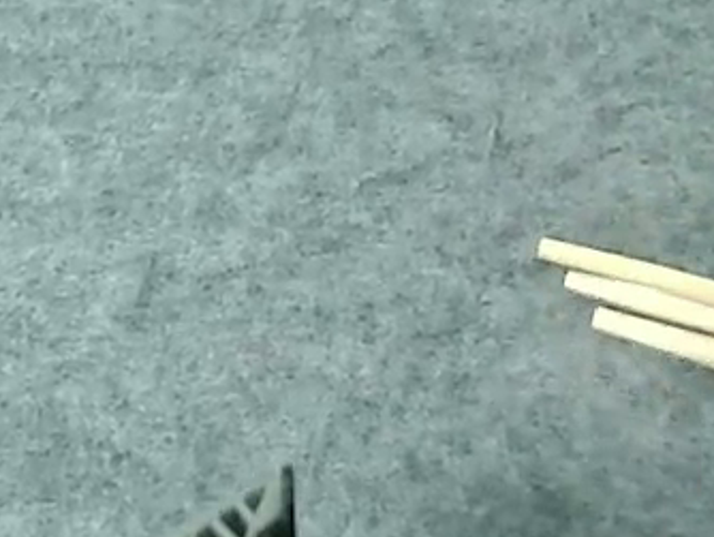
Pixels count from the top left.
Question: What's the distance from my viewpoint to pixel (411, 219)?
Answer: 19.8 cm

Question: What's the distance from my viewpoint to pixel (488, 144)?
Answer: 20.3 cm

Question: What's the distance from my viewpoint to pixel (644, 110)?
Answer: 20.1 cm

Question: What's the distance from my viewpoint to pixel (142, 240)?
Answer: 20.5 cm

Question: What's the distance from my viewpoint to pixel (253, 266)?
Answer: 19.9 cm

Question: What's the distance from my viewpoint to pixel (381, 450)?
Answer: 17.9 cm

